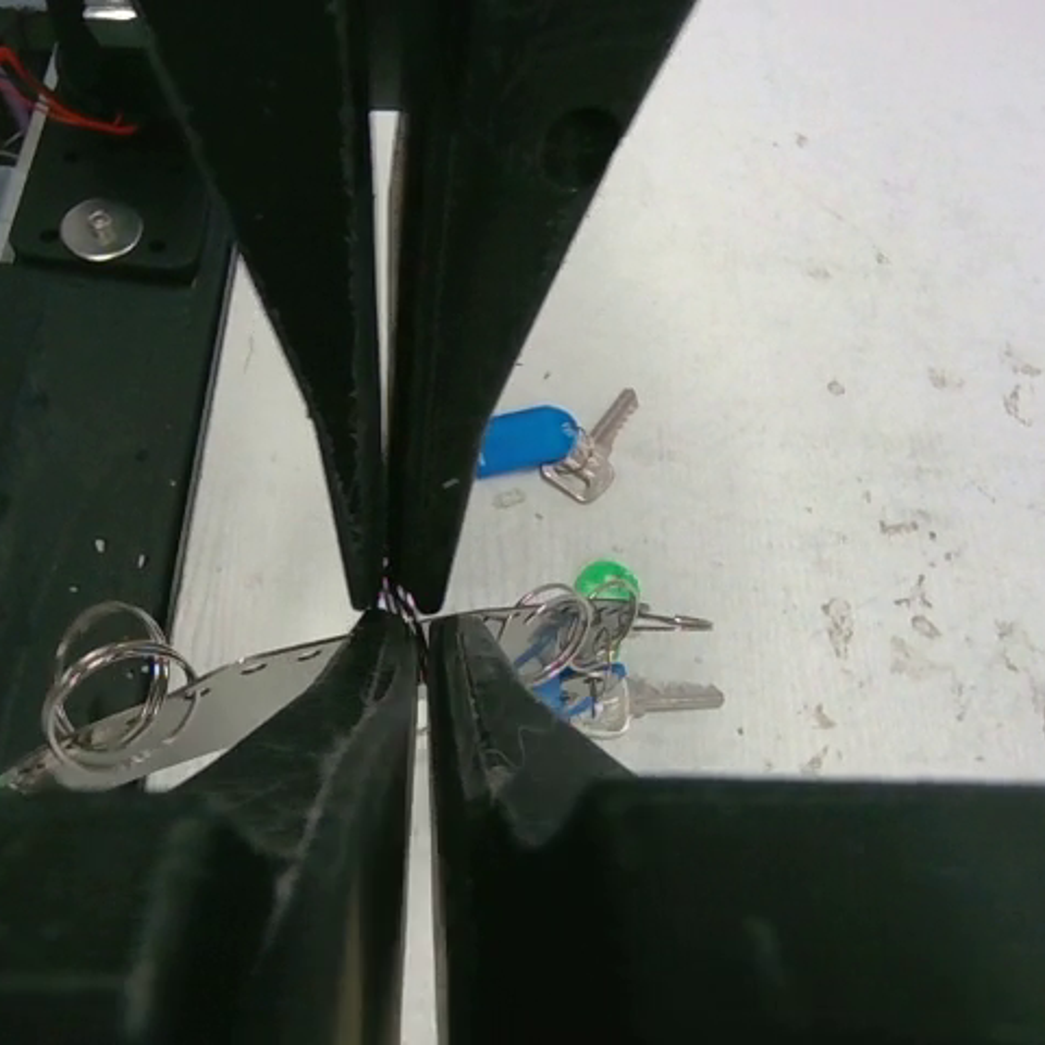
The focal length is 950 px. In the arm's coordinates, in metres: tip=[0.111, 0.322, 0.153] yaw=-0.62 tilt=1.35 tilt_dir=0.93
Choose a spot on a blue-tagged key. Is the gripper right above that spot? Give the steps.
Blue-tagged key: pixel (532, 434)
Where the gripper would land: (420, 636)
Offset right in the image ~ 0.053 m
Offset up in the image ~ 0.132 m
Image right, in the arm's axes = (cos(yaw), sin(yaw)) = (cos(-0.62), sin(-0.62)) = (0.814, -0.581)
Image up, in the arm's axes = (-sin(yaw), cos(yaw)) = (0.581, 0.814)
Move = offset right * image right + offset up * image up = 0.053 * (0.814, -0.581) + 0.132 * (0.581, 0.814) = (0.120, 0.077) m
Goal = tip + move = (0.111, 0.322) + (0.120, 0.077) = (0.231, 0.399) m
Length of the move = sqrt(0.120**2 + 0.077**2) = 0.143 m
Lined up (within 0.02 m)? 0.143 >= 0.02, so no
